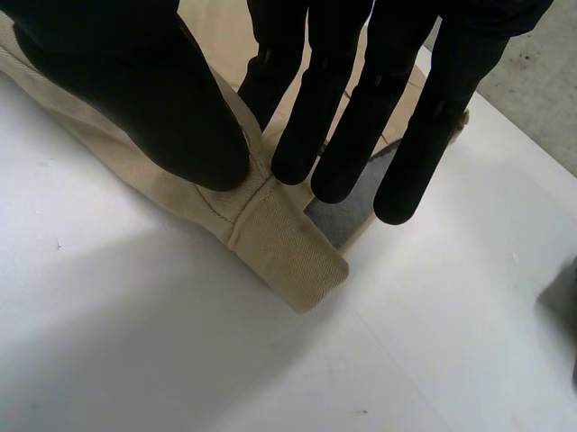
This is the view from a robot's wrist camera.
[request] Would the spot at pixel (25,123) be more than 30 cm from the camera in this shot? Return a boolean.
[reply] False
[request] Would the spot at pixel (161,328) be more than 30 cm from the camera in this shot? Return a boolean.
[reply] False
[request] Would the spot at pixel (186,220) be more than 7 cm from the camera in this shot? Return a boolean.
[reply] True
[request] Would the spot at pixel (139,208) be more than 10 cm from the camera in this shot? Return a boolean.
[reply] True
[request] Would the spot at pixel (445,346) be more than 50 cm from the camera in this shot? Return a boolean.
[reply] False
[request] Would the spot at pixel (109,298) be more than 10 cm from the camera in this shot? Return a boolean.
[reply] True
[request] What depth does the camera see the spot at pixel (352,252) at? Use cm.
[reply] 20.3 cm
